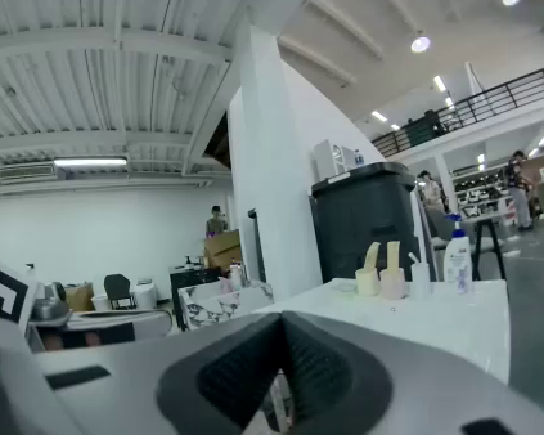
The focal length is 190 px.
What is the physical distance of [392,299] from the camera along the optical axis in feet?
1.84

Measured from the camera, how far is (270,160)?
3.257 ft

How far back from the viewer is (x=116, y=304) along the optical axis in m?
2.74

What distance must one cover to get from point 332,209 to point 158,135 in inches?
111.45

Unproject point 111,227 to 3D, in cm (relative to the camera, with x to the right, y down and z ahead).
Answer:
(-311.9, 19.7, 319.6)

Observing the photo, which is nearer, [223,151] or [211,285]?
[211,285]

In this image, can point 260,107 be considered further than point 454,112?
No

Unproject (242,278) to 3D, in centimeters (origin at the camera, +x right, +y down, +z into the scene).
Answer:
(-19.0, 38.8, 120.2)

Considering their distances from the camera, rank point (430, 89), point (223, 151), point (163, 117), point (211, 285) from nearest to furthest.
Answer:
point (211, 285)
point (163, 117)
point (223, 151)
point (430, 89)

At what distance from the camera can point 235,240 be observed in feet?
7.31

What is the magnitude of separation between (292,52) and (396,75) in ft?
9.65

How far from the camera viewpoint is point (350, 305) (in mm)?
619

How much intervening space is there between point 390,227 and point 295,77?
2848 millimetres

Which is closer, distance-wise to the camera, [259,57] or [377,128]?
[259,57]

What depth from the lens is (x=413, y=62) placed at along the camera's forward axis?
353.9cm

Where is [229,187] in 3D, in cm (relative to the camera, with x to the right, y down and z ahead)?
(-90.0, -63.6, 403.3)

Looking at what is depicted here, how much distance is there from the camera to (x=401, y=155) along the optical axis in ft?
15.30

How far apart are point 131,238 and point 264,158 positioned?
3650 mm

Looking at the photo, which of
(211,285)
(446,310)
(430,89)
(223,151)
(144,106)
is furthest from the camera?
(430,89)

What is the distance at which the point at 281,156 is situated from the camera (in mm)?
1035

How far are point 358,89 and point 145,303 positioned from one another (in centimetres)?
758.2

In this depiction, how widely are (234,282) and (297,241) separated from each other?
0.57 meters

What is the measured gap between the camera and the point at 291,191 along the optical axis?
103.1 cm
